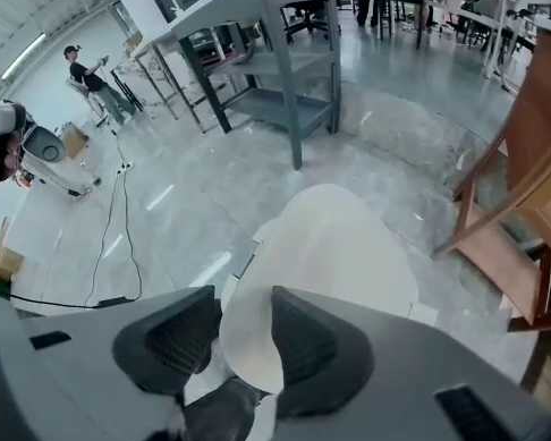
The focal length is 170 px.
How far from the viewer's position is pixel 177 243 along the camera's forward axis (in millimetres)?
782

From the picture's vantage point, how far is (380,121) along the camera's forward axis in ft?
2.289

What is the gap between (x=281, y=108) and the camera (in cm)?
81.8

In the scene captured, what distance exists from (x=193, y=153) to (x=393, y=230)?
49.46 inches

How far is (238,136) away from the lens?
1057 millimetres

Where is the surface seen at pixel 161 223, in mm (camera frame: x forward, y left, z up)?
(853, 650, -29)

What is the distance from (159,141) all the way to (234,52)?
1184 millimetres

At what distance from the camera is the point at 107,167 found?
136.5 cm

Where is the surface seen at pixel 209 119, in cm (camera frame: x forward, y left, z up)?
(125.3, 54.9, 87.1)

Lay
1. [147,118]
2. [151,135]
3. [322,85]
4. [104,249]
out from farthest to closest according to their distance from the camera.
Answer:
[147,118] → [151,135] → [104,249] → [322,85]

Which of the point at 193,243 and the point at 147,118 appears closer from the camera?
the point at 193,243

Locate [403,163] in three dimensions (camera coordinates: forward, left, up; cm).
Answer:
(76.0, -65.0, 26.7)

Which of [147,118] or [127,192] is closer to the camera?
[127,192]

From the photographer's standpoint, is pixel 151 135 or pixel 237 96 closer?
pixel 237 96

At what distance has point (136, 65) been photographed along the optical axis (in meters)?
1.067

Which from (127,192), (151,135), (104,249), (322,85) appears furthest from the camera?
(151,135)

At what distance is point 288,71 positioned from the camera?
44.1cm

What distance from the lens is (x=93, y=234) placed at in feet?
3.054

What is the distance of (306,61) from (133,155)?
175.1 cm

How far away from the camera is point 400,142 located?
0.703 m

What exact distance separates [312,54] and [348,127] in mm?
422

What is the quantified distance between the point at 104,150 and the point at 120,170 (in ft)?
4.235

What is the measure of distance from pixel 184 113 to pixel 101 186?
119.1 cm
